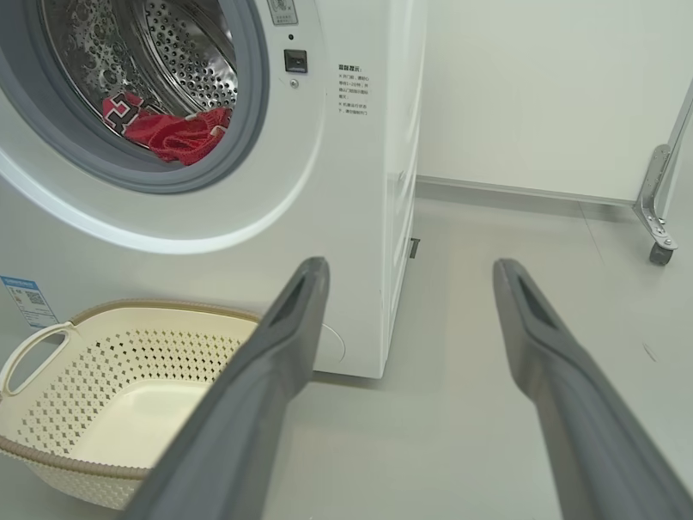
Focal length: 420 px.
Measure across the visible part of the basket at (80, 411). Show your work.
True size ≈ 23.0 cm
Endpoints: (35, 473), (162, 302)
Apparent size = √((162 − 35)² + (473 − 302)²) = 213 px
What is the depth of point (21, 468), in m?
0.50
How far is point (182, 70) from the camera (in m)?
0.73
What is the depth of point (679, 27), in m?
0.84
